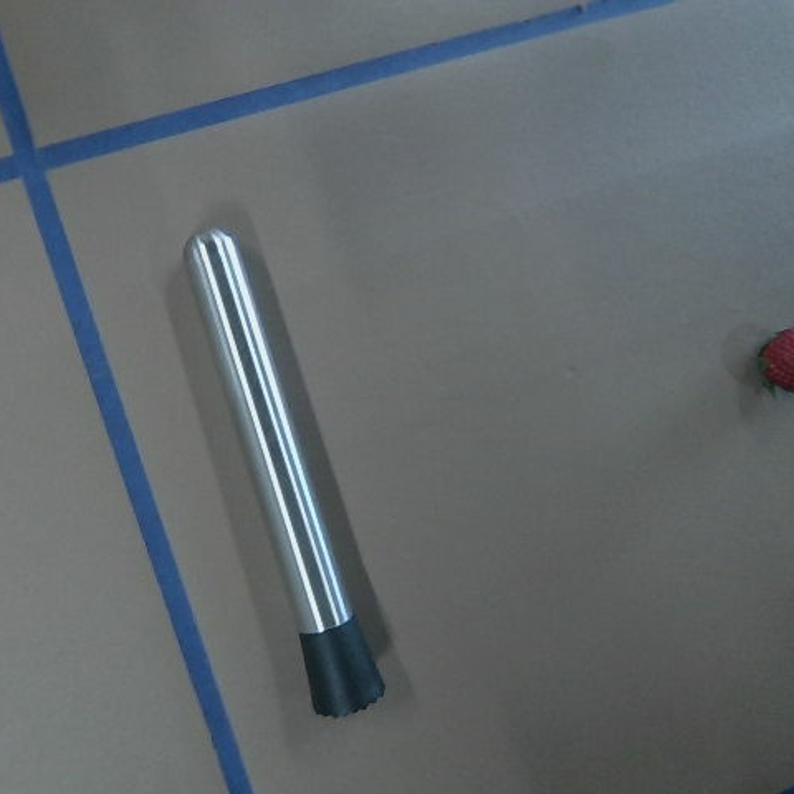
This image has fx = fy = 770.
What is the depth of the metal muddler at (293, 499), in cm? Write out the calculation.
Actual span: about 20.6 cm
Opposite edges: (216, 230), (353, 710)
Span in pixels = sqrt((353 - 216)^2 + (710 - 230)^2) = 499 px
Distance = focal length * actual span / span in pixels = 770 * 20.6 / 499 = 31.8 cm
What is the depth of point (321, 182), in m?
0.34
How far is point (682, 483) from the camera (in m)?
0.37
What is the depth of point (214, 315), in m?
0.32
